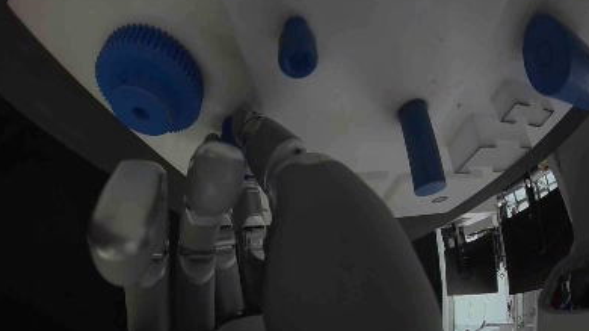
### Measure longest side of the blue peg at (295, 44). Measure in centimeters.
1.8 centimeters

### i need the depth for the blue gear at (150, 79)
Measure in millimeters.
78 millimeters

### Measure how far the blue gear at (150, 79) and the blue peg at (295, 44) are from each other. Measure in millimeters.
68 millimeters

